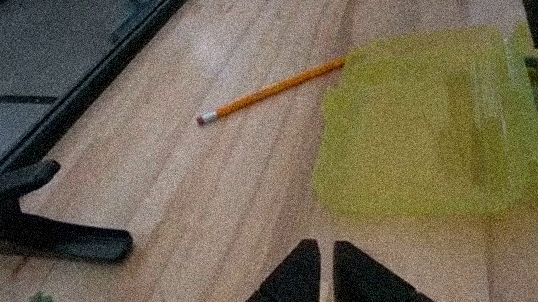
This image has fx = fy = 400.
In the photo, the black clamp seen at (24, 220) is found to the left of the gripper.
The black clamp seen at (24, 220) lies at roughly 294 millimeters from the camera.
